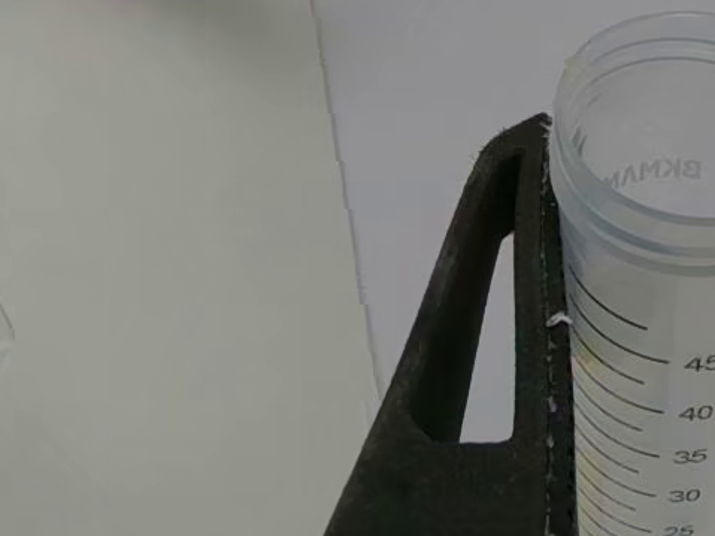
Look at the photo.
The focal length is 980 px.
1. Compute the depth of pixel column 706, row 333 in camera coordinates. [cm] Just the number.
14.5
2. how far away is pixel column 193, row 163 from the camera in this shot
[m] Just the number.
0.417
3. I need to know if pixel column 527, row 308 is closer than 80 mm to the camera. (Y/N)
N
